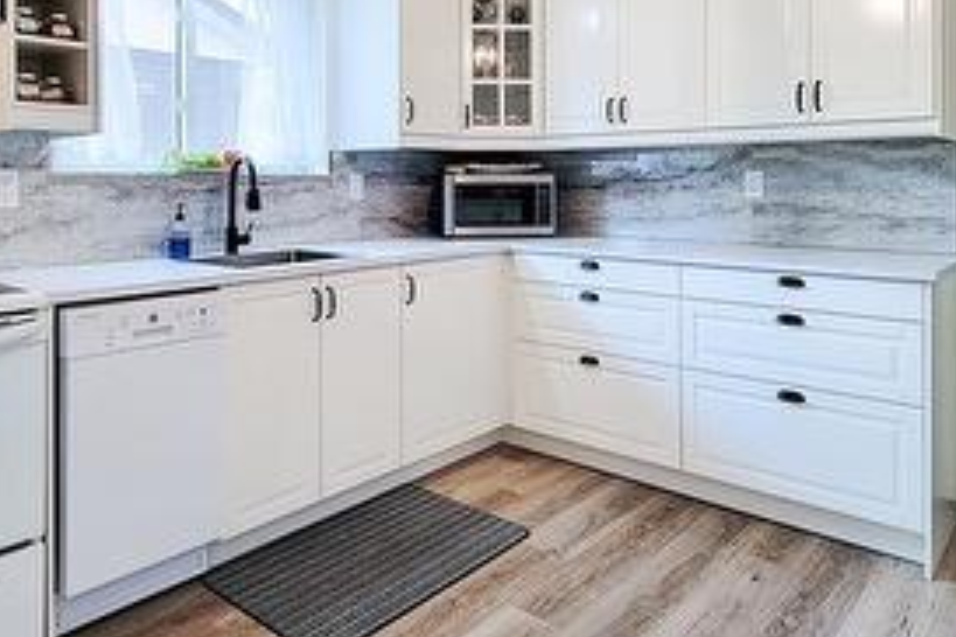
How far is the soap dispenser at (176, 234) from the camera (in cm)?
290.1
